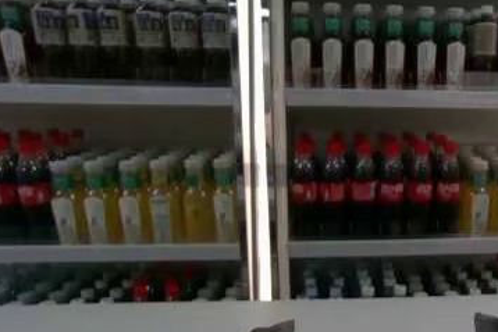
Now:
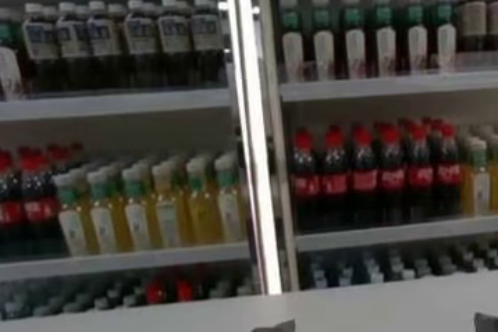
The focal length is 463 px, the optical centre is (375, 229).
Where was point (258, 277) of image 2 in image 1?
[247, 279]
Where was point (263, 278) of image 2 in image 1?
[253, 282]
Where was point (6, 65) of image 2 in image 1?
[12, 48]
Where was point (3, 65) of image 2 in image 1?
[9, 47]
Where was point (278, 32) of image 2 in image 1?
[288, 36]
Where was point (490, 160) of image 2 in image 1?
[490, 181]
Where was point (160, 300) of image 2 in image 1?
[147, 297]
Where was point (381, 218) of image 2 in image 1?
[377, 231]
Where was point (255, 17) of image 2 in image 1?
[264, 19]
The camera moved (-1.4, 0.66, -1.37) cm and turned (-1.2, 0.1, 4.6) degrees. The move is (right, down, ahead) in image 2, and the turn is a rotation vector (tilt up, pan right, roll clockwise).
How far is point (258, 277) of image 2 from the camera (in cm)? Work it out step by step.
In image 1: (247, 279)
Lens distortion: small
Without the rotation = (247, 279) rotated by (1.2, -0.1, -4.6) degrees = (250, 279)
Shift in x = 250 - 258 = -8 px, too small to triangulate
Estimated depth ~ 103.1 cm
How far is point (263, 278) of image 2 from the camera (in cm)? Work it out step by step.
In image 1: (253, 282)
Lens distortion: small
Without the rotation = (253, 282) rotated by (1.2, -0.1, -4.6) degrees = (257, 282)
Shift in x = 257 - 263 = -6 px, too small to triangulate
Estimated depth ~ 102.1 cm
